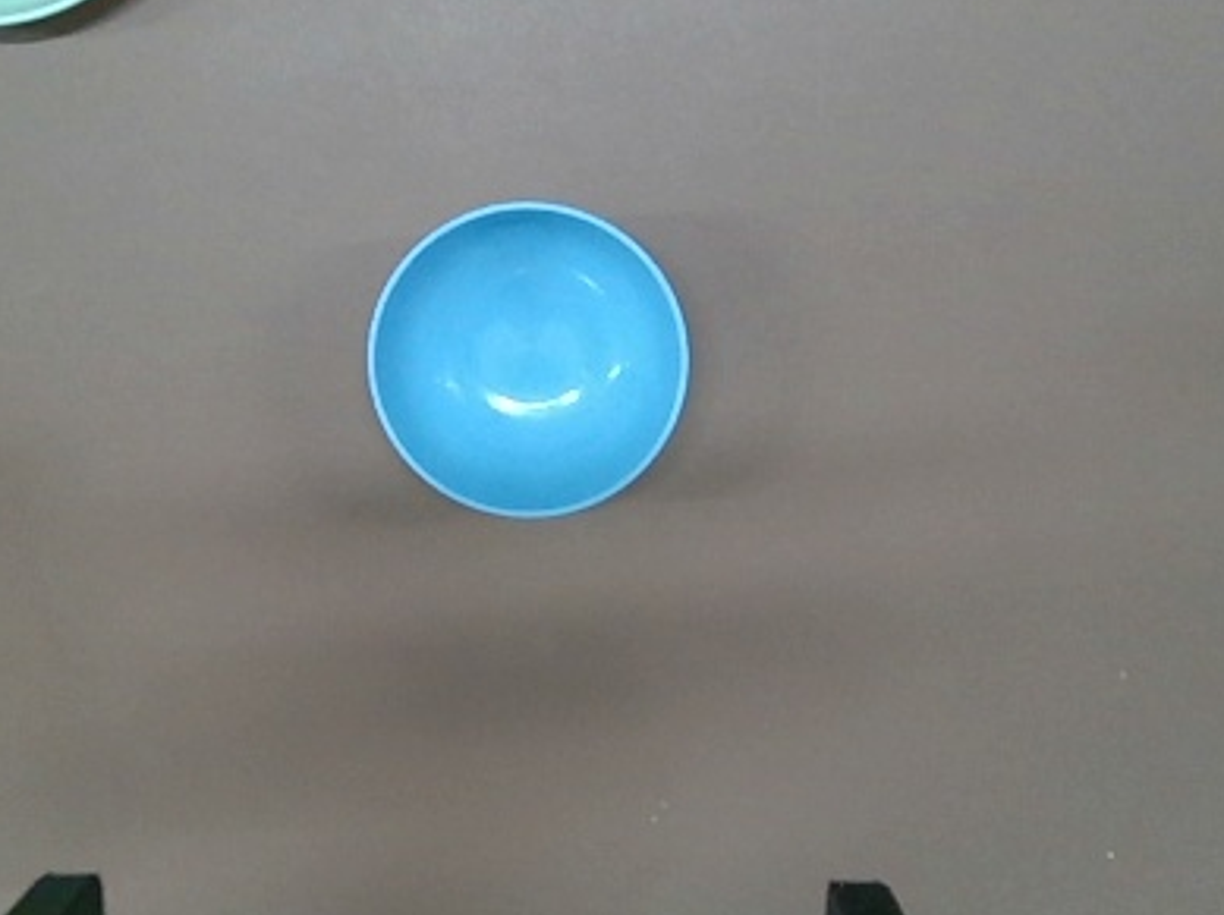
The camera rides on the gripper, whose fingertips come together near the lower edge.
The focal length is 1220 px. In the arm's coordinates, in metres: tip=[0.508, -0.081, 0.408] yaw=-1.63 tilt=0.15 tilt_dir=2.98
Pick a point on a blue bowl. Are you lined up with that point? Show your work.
Blue bowl: pixel (527, 331)
Going straight down, the gripper lands at: (537, 378)
Error right in the picture: about -0.004 m
Error up in the picture: about 0.021 m
Picture right, in the arm's axes = (cos(yaw), sin(yaw)) = (cos(-1.63), sin(-1.63)) = (-0.059, -0.998)
Picture up, in the arm's axes = (-sin(yaw), cos(yaw)) = (0.998, -0.059)
Move = error right * picture right + error up * picture up = -0.004 * (-0.059, -0.998) + 0.021 * (0.998, -0.059) = (0.021, 0.003) m
New position = tip + move = (0.508, -0.081) + (0.021, 0.003) = (0.529, -0.078) m
Length of the move = sqrt(0.021^2 + 0.003^2) = 0.021 m
Lined up (within 0.02 m)? 0.021 >= 0.02, so no
